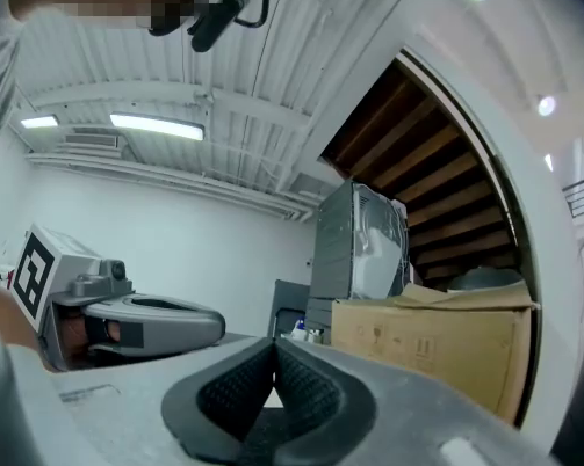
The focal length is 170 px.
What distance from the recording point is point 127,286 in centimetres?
12.6

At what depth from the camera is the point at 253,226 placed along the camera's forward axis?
2.94 m

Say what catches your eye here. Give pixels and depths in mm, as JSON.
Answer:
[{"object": "box", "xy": [427, 346], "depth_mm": 237}]

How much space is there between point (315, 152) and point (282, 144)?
0.48 metres

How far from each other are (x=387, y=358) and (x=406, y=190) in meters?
1.92

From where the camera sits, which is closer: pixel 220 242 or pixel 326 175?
pixel 326 175

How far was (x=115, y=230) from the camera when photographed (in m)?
2.00

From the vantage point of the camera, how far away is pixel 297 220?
3294 mm

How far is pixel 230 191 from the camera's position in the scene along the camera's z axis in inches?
102.01

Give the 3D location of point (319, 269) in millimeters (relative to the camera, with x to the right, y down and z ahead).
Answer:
(218, 281, 1330)

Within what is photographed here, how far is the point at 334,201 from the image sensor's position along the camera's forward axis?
1.38 metres

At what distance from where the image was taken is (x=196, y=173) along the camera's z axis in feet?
8.88

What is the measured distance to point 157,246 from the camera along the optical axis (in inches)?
87.13

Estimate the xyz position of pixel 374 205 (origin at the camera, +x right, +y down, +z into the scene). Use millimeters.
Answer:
(592, -201, 1210)

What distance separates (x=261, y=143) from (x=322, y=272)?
1785mm

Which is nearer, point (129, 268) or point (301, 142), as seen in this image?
point (301, 142)

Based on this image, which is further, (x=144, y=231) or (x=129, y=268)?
(x=144, y=231)

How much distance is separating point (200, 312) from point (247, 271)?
2.66m
